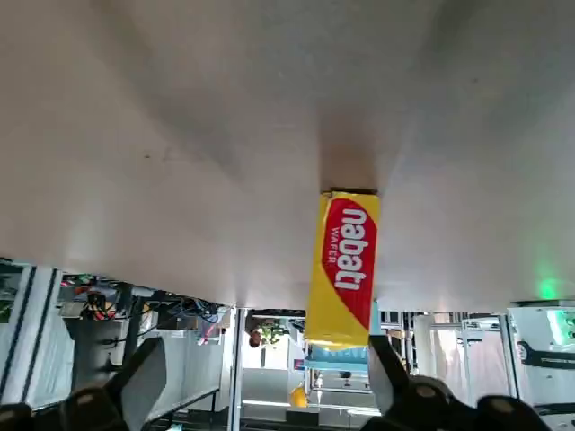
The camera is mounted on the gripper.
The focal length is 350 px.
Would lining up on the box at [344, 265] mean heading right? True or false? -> True.
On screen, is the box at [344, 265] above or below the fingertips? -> Above.
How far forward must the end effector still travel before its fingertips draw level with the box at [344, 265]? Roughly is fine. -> Roughly 2 in.
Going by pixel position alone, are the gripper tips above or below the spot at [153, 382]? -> Above.
